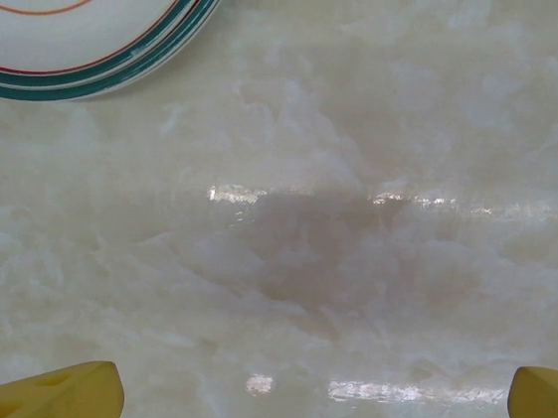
What does the arm have to do, in the gripper's frame, to bring its fingertips to the round plate located at column 193, row 22? Round it. left by 5 cm, up by 8 cm and forward by 12 cm
How distant is the top plate located at column 54, row 35 from the gripper fingertips? Round it. 20 cm
